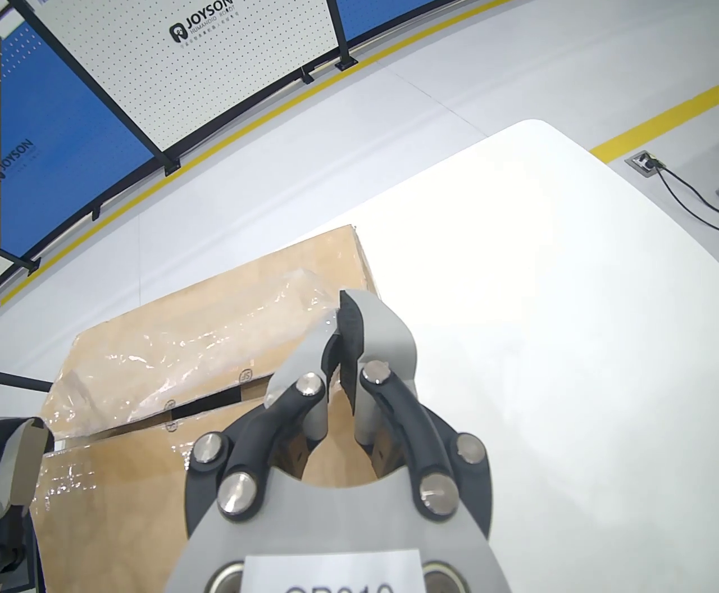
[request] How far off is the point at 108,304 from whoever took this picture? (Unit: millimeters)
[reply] Around 1525 mm
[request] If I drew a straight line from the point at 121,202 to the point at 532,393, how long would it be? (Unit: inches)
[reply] Around 106.4 in
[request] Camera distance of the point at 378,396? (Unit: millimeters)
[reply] Around 78 mm
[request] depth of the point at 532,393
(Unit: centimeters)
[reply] Around 27.7 cm
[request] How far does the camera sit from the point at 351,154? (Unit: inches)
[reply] Around 56.7 in
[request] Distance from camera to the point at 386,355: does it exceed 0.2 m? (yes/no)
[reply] No
